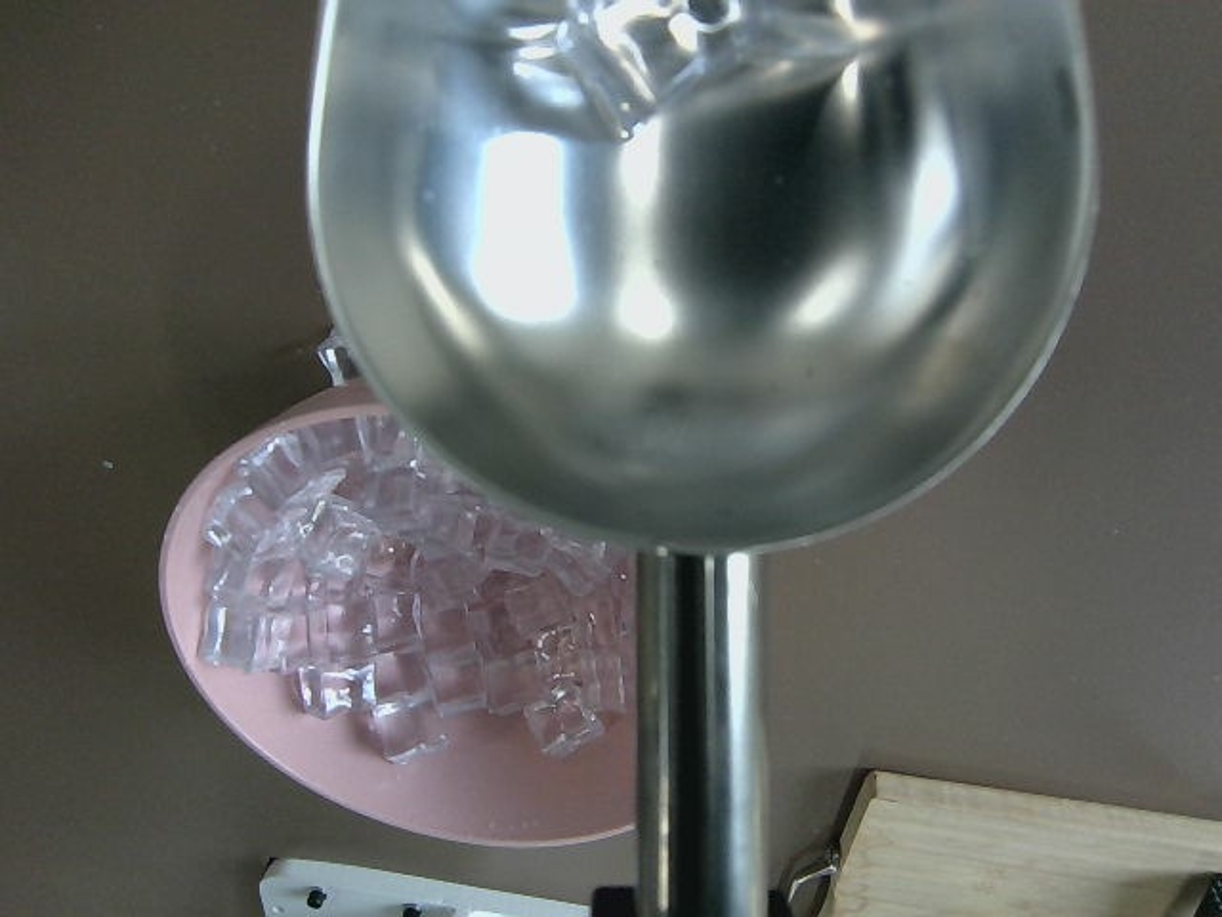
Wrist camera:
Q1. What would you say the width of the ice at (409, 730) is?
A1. around 2.5 cm

